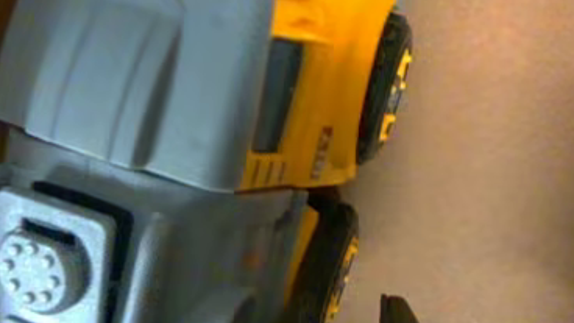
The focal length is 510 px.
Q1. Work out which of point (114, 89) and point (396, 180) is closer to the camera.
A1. Point (114, 89)

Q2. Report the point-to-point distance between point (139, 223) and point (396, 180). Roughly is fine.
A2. 74 millimetres

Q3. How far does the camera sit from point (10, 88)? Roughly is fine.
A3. 71 millimetres

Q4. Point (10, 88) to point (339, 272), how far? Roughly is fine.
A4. 71 millimetres

